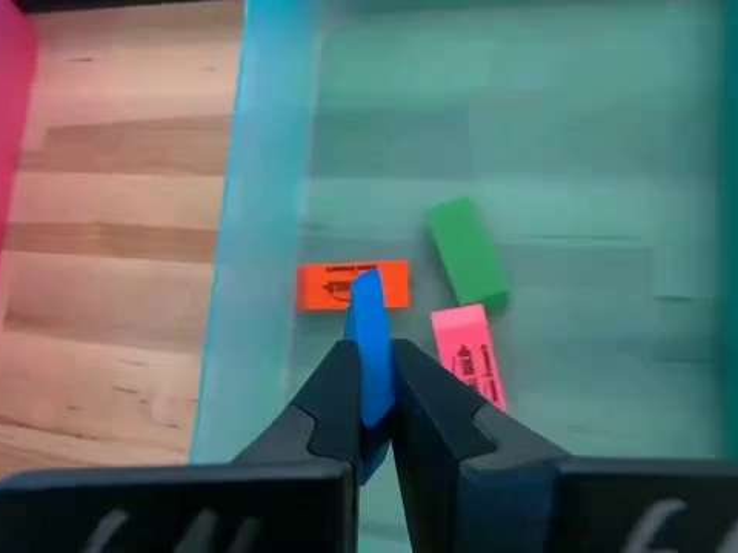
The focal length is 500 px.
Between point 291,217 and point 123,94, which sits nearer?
point 291,217

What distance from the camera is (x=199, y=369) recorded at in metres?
0.230

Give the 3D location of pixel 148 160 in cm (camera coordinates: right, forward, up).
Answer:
(-11.5, 25.2, 6.0)

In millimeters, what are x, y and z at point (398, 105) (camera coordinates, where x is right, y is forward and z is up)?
(13, 235, 80)

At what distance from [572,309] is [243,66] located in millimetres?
159

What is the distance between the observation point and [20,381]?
24.3 centimetres

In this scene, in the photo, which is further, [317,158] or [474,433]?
[317,158]

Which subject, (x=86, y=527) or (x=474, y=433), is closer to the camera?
(x=86, y=527)

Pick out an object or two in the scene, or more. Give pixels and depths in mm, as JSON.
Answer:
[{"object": "teal bin", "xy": [272, 183], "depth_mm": 207}, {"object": "orange-red eraser", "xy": [329, 288], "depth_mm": 217}, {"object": "blue eraser", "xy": [366, 341], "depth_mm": 100}]

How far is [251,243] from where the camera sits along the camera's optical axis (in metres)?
0.190

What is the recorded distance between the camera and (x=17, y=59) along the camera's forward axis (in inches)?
10.16

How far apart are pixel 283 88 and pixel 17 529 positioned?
0.673 feet

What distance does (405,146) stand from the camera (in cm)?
23.1

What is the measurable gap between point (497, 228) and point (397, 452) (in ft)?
0.492

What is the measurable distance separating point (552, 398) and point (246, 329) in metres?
0.125

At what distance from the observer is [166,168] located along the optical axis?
0.249 metres

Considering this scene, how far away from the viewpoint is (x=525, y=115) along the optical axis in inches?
8.85

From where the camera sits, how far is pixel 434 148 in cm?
22.9
